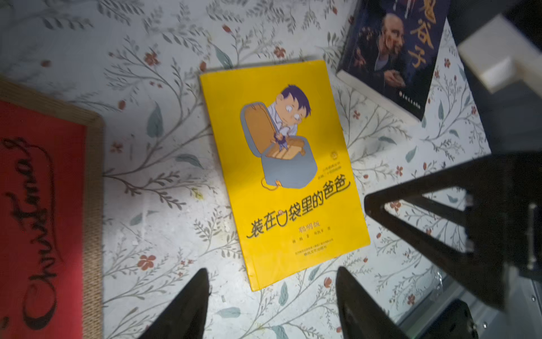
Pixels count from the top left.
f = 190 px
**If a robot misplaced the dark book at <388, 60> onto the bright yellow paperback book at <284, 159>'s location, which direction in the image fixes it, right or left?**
right

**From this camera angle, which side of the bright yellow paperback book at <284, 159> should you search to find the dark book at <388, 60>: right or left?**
right

